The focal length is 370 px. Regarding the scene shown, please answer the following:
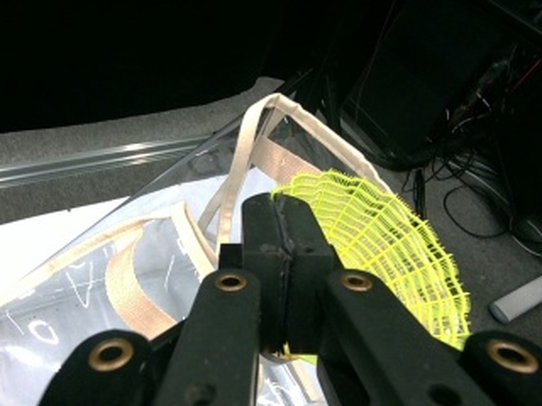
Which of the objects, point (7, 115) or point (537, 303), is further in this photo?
point (537, 303)

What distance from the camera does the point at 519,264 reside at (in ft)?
4.740

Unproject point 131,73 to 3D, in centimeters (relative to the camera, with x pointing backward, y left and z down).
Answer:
(-115.1, 45.0, -41.8)

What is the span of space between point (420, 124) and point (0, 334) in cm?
150.2

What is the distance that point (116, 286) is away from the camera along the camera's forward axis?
0.757 ft

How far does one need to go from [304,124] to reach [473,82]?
1519mm

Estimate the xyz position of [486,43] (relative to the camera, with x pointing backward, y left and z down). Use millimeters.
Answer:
(-1223, -685, -511)

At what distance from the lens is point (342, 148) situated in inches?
9.61

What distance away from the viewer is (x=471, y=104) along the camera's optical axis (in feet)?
5.225

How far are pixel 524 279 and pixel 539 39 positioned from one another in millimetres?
916

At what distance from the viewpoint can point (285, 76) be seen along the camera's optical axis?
1667 millimetres

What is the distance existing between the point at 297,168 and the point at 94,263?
172 millimetres

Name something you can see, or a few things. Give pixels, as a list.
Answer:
- yellow mesh net [392,246]

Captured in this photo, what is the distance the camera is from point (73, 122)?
3.890 feet

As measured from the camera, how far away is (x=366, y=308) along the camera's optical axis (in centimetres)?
6.6

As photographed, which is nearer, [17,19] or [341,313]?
[341,313]

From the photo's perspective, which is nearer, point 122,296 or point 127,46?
point 122,296

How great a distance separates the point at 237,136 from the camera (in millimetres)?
256
